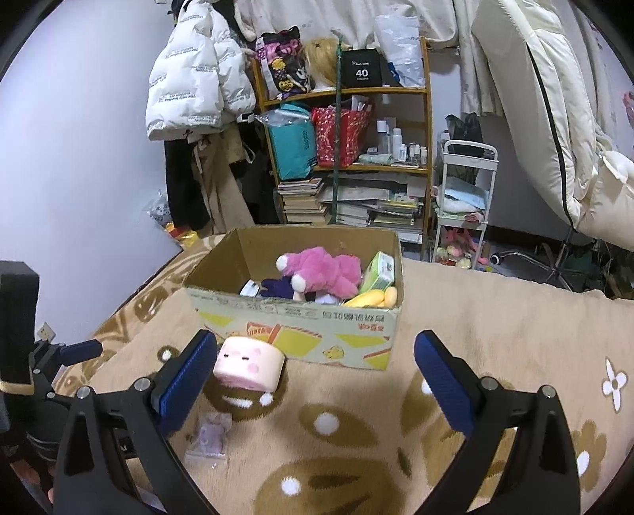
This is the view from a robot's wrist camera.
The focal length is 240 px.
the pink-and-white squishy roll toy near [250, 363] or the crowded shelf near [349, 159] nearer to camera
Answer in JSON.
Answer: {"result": "pink-and-white squishy roll toy"}
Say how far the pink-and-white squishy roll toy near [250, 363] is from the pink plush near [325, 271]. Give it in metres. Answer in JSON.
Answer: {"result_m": 0.137}
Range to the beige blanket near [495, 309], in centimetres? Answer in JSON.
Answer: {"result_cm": 30.3}
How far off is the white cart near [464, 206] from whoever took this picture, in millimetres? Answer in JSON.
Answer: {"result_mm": 729}
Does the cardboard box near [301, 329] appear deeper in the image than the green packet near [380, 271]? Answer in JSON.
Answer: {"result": false}
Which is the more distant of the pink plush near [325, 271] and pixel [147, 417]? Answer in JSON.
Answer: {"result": "pink plush near [325, 271]"}
